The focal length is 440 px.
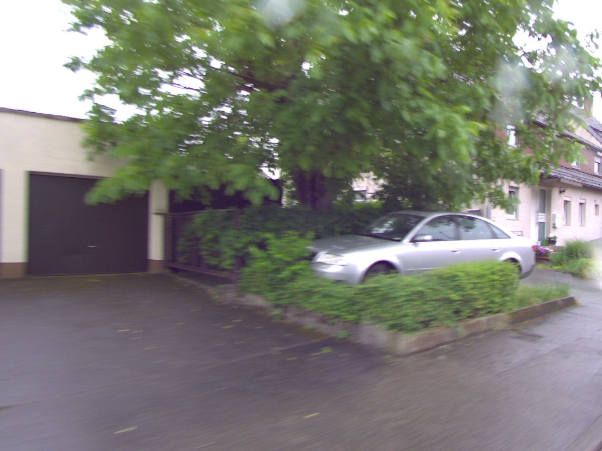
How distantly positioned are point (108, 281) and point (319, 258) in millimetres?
5144

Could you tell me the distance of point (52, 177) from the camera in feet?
32.9

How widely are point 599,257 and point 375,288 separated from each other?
9.38 metres

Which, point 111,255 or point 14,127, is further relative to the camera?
point 111,255

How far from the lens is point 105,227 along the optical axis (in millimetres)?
10544

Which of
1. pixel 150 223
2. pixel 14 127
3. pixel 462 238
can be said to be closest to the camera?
pixel 462 238

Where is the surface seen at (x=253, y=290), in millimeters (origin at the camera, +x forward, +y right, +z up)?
(7129, -752, -1014)

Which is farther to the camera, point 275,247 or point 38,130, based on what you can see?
point 38,130

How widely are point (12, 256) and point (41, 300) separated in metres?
2.82

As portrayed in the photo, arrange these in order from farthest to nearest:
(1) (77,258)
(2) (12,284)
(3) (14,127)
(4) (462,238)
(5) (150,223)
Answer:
(5) (150,223)
(1) (77,258)
(3) (14,127)
(2) (12,284)
(4) (462,238)

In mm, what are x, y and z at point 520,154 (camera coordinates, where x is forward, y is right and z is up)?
(8233, 4320, 1347)

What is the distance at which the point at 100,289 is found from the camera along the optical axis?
8471 mm

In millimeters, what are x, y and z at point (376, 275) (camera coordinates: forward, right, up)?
(5458, 963, -611)

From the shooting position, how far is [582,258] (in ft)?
36.1

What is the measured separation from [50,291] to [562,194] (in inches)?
646

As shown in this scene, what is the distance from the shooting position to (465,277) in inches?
209

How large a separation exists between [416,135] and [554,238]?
12.2 metres

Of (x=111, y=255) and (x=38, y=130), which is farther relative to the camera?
(x=111, y=255)

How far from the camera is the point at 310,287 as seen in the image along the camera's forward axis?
19.5 ft

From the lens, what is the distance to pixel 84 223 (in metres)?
10.3

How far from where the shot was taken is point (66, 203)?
10.2 metres

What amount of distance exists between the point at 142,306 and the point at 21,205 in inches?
173

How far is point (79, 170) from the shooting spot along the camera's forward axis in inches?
396
